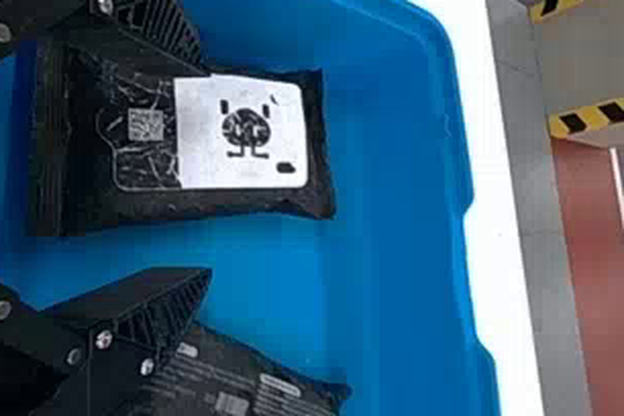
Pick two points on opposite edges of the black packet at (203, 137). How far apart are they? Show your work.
True span ≈ 12.9 cm
Edge pixels: (33, 137), (325, 137)
Span in pixels = 325 - 33 = 292 px
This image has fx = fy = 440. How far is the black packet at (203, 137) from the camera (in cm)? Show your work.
Depth = focal length × true span / span in pixels = 440 × 12.9 / 292 = 19.4 cm
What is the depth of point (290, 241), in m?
0.261
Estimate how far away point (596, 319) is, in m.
2.206
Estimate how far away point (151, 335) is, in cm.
12.7
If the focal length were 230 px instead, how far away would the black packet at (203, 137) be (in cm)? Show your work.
Depth = focal length × true span / span in pixels = 230 × 12.9 / 292 = 10.2 cm
